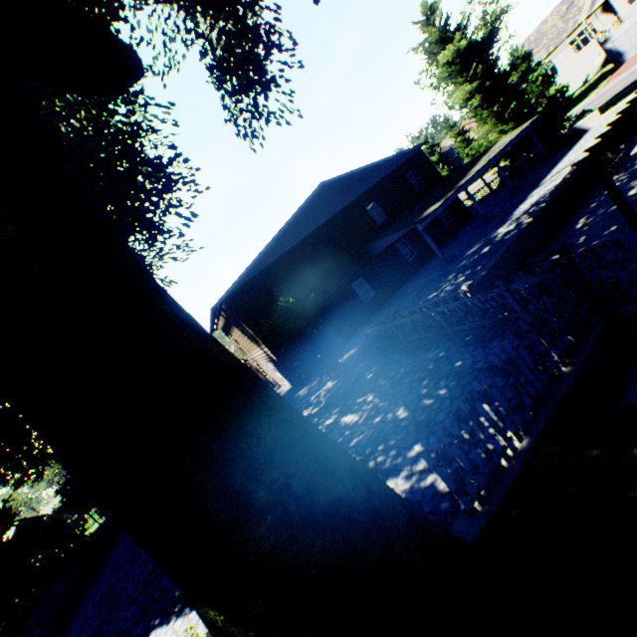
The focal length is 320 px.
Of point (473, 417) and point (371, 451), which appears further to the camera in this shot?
point (371, 451)

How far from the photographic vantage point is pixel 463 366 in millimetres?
8164

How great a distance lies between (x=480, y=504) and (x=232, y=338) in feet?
79.1

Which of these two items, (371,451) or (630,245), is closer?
(371,451)

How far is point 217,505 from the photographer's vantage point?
7.00ft

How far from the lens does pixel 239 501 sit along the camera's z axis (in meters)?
2.18

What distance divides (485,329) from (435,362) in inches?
64.7

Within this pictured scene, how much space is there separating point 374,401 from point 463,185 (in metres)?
16.0

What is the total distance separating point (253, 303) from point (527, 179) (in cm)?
2134

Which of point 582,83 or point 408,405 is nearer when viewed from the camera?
point 408,405

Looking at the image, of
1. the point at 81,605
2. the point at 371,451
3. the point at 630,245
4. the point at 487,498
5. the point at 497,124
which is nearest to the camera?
the point at 487,498

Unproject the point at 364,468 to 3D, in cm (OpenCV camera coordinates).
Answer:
(45, 145, 308)

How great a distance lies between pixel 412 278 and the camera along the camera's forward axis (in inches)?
901

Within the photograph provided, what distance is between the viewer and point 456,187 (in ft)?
64.6

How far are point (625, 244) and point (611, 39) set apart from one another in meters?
46.3

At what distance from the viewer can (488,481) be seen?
16.1 feet

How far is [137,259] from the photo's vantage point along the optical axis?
323 cm

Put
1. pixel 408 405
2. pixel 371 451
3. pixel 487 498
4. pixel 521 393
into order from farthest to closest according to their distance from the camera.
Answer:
pixel 408 405 → pixel 371 451 → pixel 521 393 → pixel 487 498

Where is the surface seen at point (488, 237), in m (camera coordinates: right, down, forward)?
(9.17, -4.38, 17.20)

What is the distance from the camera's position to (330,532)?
2.33 m

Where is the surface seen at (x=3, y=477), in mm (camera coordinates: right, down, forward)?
(-26071, 13139, 26359)

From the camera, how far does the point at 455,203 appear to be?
26.1 meters

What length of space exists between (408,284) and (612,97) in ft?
76.5
